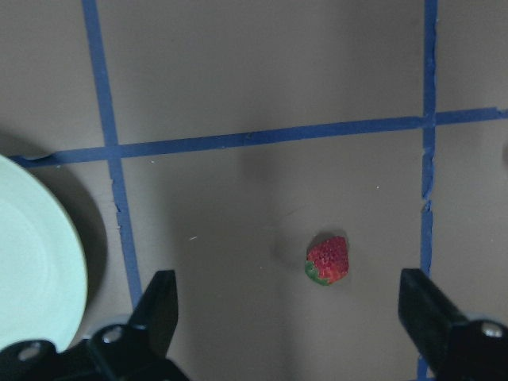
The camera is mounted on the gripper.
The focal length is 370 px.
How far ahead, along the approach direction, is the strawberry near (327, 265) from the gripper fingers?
About 108 mm along the axis.
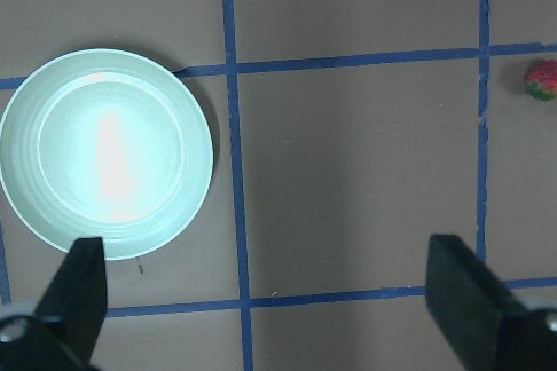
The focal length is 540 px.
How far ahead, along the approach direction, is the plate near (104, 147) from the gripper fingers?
About 340 mm along the axis.
